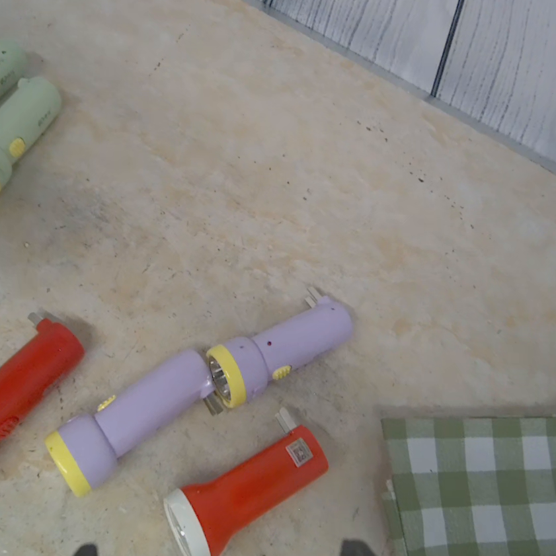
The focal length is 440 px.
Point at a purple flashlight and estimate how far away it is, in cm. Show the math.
Pixel: (227, 379)
Edges: (57, 466), (340, 304)
Size in the image = sqrt((340 - 57)**2 + (466 - 304)**2) = 326 px
True size ~ 23.3 cm
Distance from the camera = focal length * true size / size in the image = 440 * 23.3 / 326 = 31.4 cm
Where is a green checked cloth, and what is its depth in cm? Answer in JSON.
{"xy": [500, 494], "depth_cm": 33.3}
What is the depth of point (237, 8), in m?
0.53
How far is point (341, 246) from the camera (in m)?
0.42
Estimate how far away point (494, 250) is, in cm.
43.9
